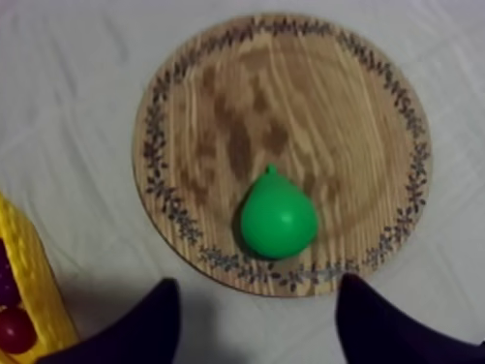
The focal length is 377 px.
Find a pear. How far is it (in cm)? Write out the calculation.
Pixel: (277, 218)
Endpoints: (247, 195), (307, 247)
Span in the image = √((307 − 247)² + (247 − 195)²) = 79 px
True span ≈ 7.3 cm
Distance = focal length × true span / span in the image = 377 × 7.3 / 79 = 34.8 cm
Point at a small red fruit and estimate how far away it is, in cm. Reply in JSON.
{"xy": [12, 330], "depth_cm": 30.8}
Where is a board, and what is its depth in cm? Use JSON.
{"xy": [332, 107], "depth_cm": 40.2}
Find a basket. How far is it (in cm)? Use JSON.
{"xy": [23, 261], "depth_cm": 26.2}
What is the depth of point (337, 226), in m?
0.372
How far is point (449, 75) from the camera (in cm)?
42.3
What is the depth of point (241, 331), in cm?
36.0
